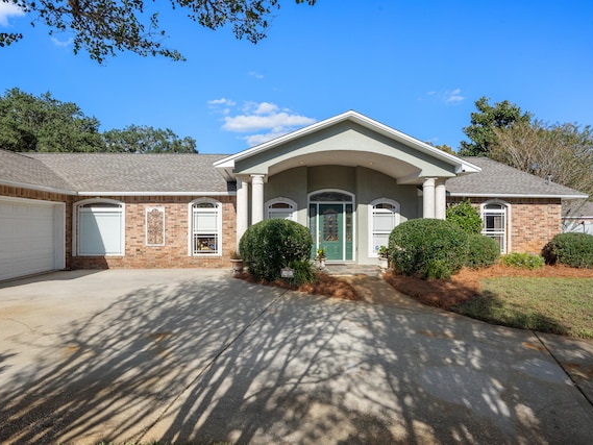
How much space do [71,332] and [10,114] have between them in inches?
1303

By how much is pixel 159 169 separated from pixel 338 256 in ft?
28.6

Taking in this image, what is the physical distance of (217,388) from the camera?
11.7 ft

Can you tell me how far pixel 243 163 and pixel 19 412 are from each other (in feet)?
27.3

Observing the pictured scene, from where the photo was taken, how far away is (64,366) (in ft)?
13.3

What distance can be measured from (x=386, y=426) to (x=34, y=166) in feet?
50.4

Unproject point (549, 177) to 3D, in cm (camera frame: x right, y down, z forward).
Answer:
(1451, -257, 1912)

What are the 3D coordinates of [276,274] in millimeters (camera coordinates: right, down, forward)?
(-572, 1496, 9387)

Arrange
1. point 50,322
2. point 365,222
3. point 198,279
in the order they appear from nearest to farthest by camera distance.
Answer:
point 50,322, point 198,279, point 365,222

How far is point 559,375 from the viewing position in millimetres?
4041

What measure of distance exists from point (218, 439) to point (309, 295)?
218 inches

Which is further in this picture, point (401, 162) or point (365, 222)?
point (365, 222)

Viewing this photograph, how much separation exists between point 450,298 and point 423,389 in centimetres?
433

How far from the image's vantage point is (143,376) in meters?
3.81

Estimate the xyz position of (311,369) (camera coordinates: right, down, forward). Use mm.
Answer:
(181, 1834, 4091)

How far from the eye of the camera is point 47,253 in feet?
38.1

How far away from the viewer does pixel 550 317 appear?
20.4 feet

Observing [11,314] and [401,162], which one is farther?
[401,162]

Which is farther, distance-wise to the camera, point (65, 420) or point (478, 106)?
point (478, 106)

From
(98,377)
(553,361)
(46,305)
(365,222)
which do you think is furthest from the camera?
(365,222)

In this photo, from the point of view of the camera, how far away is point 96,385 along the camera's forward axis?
142 inches

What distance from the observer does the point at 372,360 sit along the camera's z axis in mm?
4397

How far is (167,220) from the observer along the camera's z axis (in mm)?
12531
